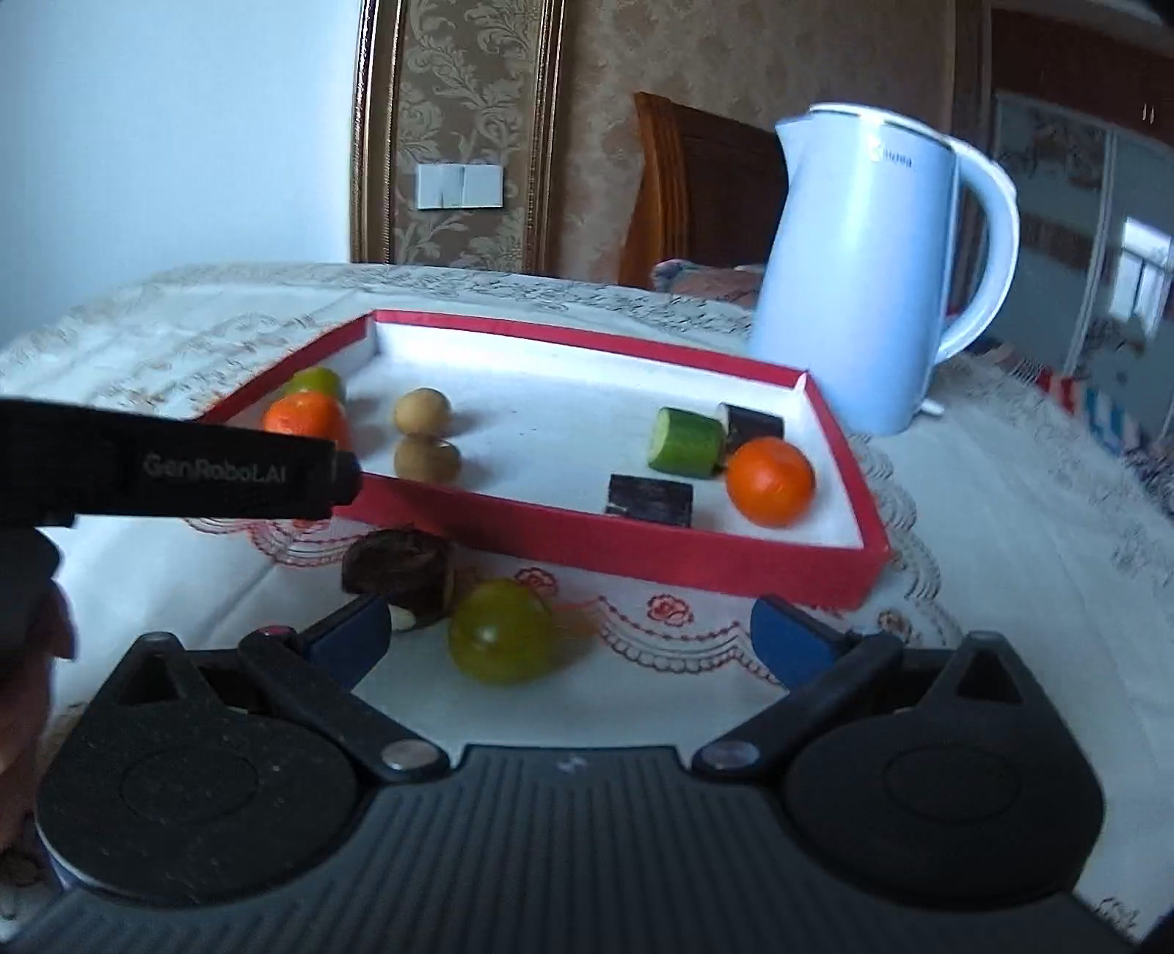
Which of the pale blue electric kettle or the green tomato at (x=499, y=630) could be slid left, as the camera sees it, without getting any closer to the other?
the green tomato
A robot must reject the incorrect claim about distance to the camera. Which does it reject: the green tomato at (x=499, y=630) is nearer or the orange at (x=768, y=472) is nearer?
the orange is nearer
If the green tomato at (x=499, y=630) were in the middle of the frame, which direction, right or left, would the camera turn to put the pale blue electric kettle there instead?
right
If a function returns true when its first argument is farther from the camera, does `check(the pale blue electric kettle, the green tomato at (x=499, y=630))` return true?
yes
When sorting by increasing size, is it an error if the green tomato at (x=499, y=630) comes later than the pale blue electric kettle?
yes
